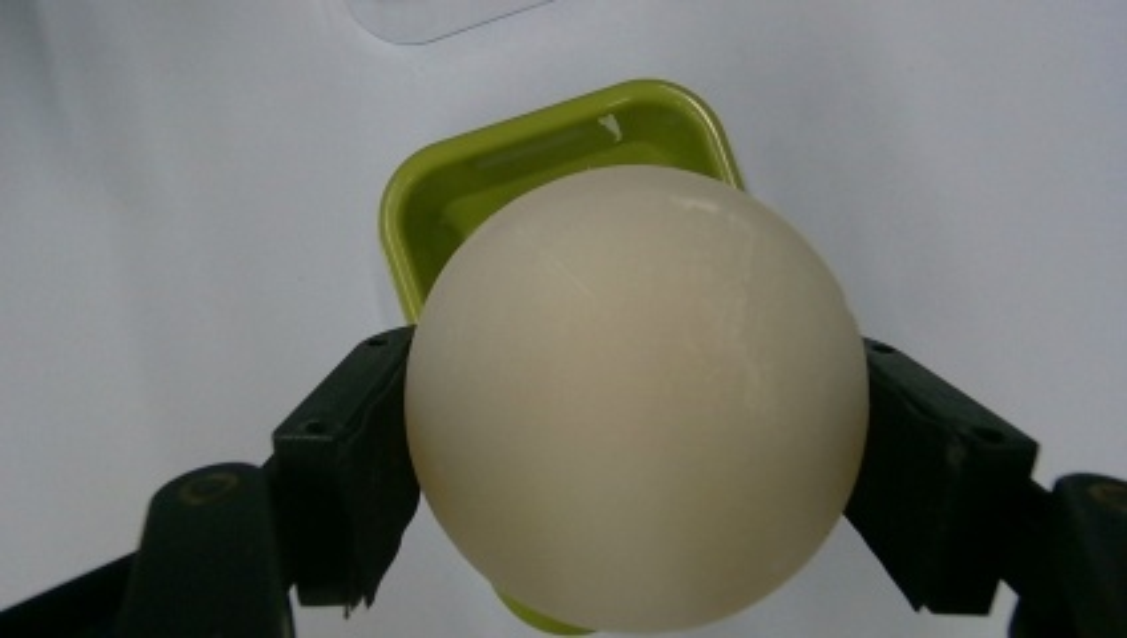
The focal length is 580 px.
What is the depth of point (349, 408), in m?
0.07
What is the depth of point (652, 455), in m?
0.07
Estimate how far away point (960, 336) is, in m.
0.18
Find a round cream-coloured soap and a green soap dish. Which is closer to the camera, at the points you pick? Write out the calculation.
Round cream-coloured soap: at (639, 392), depth ≈ 6.9 cm
Green soap dish: at (639, 123), depth ≈ 15.8 cm
Compare the depths: 6.9 < 15.8
Closer to the camera: round cream-coloured soap
